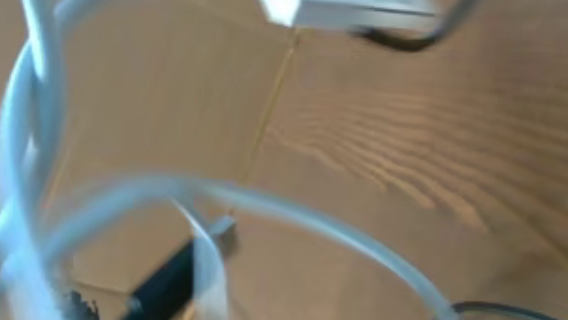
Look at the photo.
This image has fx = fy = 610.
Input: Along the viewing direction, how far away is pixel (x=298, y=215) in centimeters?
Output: Roughly 63.3cm.
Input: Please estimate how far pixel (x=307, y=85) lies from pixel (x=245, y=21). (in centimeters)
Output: Roughly 14.6cm.
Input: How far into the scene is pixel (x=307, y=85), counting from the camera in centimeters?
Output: Roughly 73.2cm.
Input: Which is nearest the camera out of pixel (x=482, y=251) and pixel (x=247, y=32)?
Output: Pixel (x=482, y=251).
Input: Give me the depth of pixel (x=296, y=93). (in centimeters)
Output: Roughly 76.0cm.
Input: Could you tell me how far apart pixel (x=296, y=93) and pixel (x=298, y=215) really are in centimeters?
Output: Roughly 18.9cm.
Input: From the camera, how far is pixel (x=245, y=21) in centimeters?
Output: Roughly 81.2cm.
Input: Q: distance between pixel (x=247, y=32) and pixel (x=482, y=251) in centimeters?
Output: Roughly 53.7cm.
